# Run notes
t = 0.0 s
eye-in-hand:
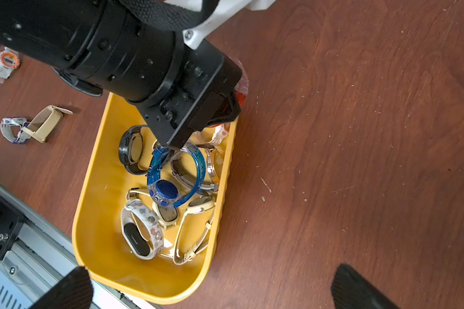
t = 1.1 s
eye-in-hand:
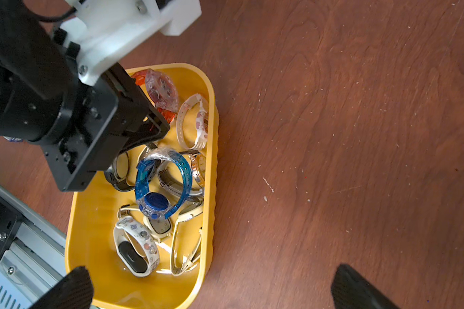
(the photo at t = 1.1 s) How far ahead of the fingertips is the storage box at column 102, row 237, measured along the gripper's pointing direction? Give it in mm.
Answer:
154 millimetres
